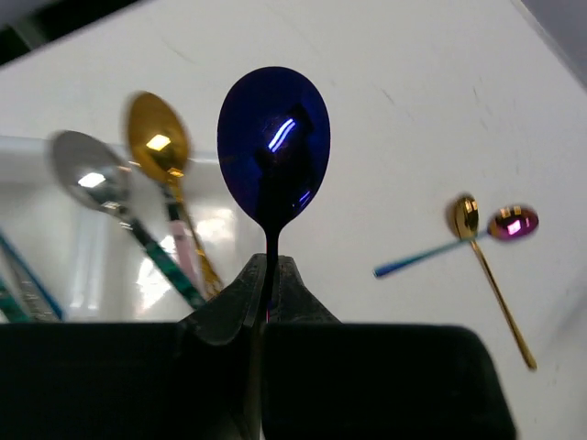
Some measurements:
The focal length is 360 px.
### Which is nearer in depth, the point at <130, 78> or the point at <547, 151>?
the point at <130, 78>

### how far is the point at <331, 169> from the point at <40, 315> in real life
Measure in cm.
approx. 29.0cm

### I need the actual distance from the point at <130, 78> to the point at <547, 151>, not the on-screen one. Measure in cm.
approx. 50.4cm

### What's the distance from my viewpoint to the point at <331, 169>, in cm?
approx. 38.2cm

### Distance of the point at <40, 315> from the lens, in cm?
approx. 27.2cm

